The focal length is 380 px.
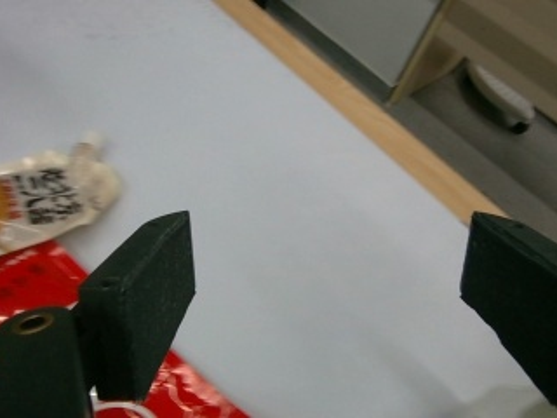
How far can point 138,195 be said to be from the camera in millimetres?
320

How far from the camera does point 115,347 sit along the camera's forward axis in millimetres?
67

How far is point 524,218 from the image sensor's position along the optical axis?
133.6 cm

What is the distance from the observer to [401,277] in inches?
13.03

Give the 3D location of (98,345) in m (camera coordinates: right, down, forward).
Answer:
(-0.031, 0.024, 0.067)

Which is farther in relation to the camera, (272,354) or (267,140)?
(267,140)

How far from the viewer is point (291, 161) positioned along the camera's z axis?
15.10 inches

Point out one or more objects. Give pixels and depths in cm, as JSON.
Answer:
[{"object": "sauce pouch", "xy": [16, 204], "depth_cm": 27.2}]

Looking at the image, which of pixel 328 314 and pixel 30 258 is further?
pixel 328 314

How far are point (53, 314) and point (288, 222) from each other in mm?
278

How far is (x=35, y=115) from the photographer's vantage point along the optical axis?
13.59 inches

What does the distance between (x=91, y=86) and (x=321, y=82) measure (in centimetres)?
27.7

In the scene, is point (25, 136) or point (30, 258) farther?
point (25, 136)

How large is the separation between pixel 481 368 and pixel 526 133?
1743 millimetres

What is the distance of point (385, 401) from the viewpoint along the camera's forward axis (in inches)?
10.50

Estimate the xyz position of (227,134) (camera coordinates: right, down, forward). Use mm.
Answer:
(-51, -75, 385)

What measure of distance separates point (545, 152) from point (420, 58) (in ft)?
2.460

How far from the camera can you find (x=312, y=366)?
0.887ft
